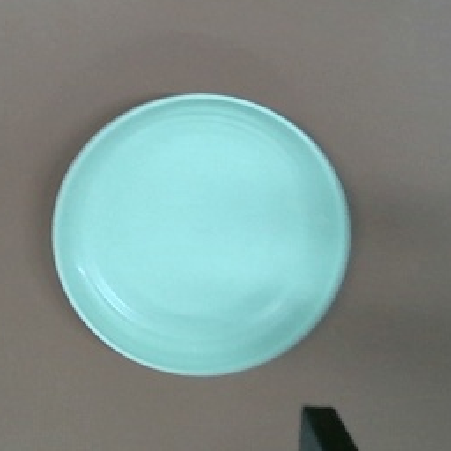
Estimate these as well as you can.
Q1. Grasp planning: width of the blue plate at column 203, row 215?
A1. Approx. 201 millimetres

